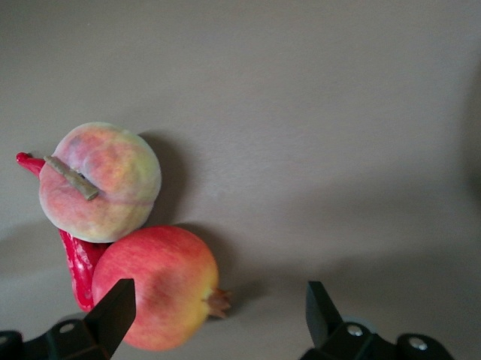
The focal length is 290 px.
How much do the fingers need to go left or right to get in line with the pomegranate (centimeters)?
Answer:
3.7 centimeters to the left.
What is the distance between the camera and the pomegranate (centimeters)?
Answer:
16.3 centimeters.
